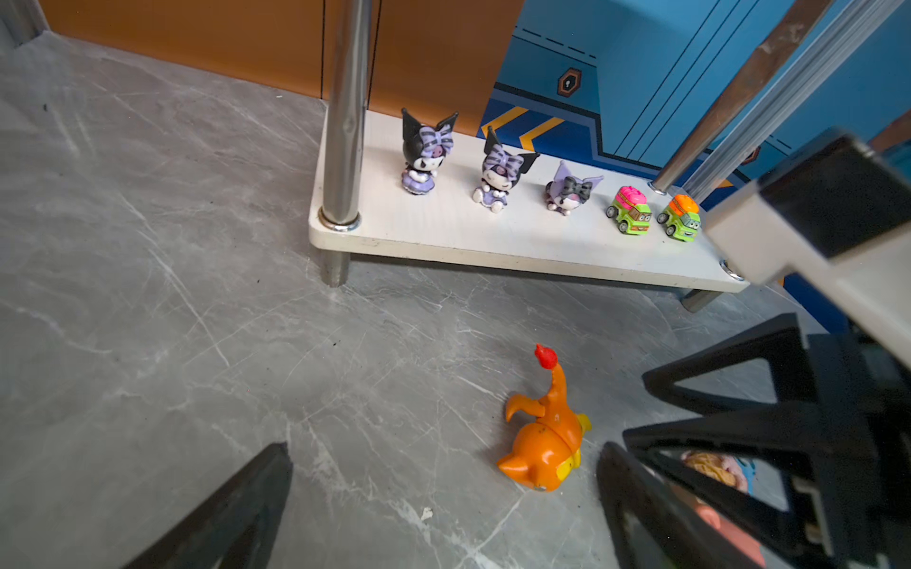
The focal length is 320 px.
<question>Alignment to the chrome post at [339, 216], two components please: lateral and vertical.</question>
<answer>Left: 7.2 centimetres, up: 2.3 centimetres.</answer>
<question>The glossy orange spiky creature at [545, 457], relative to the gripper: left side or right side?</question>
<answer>Right.</answer>
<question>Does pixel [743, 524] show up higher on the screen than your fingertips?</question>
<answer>No.</answer>
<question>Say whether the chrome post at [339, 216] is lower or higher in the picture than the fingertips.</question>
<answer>Higher.</answer>
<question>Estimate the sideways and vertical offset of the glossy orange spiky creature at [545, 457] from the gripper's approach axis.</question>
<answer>Right: 6.8 centimetres, down: 10.2 centimetres.</answer>
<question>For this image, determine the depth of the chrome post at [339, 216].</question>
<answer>22.9 centimetres.</answer>
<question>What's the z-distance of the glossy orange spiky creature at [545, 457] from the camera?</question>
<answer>20.7 centimetres.</answer>
